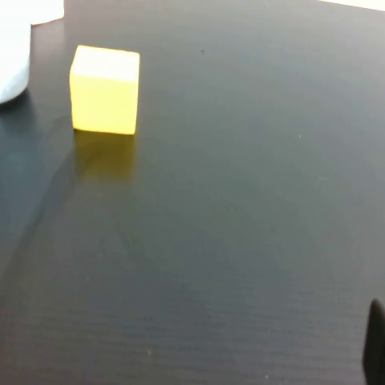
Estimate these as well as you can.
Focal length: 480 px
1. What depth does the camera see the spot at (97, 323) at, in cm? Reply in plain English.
The camera sees the spot at (97, 323) at a depth of 17.1 centimeters.
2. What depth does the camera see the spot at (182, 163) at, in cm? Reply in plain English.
The camera sees the spot at (182, 163) at a depth of 24.6 centimeters.
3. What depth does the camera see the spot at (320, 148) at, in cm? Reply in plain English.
The camera sees the spot at (320, 148) at a depth of 27.1 centimeters.
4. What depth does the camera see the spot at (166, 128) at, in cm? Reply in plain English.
The camera sees the spot at (166, 128) at a depth of 26.8 centimeters.
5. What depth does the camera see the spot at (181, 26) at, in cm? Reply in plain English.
The camera sees the spot at (181, 26) at a depth of 38.4 centimeters.
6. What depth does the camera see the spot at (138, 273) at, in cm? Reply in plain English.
The camera sees the spot at (138, 273) at a depth of 19.0 centimeters.
